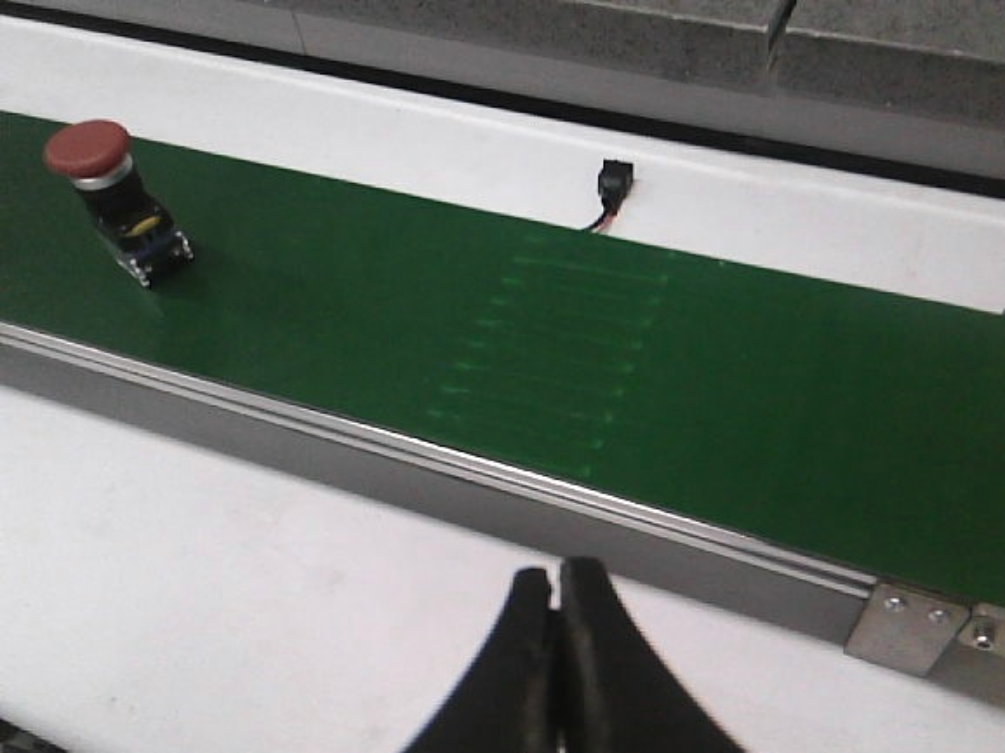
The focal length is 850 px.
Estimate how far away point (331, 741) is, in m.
0.363
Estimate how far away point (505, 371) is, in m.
0.389
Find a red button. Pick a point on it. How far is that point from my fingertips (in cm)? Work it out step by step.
Where the fingertips would meet: at (573, 632), depth ≈ 11.7 cm
Red button: at (91, 148), depth ≈ 37.1 cm
Forward = object depth − fingertip depth = 37.1 − 11.7 = 25.4 cm
Right of the fingertips ≈ -20.1 cm
Down from the fingertips ≈ -13.9 cm
Distance = √(forward² + right² + down²) = √(25.4² + (-20.1)² + (-13.9)²) = 35.2 cm
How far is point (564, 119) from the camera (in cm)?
62.0
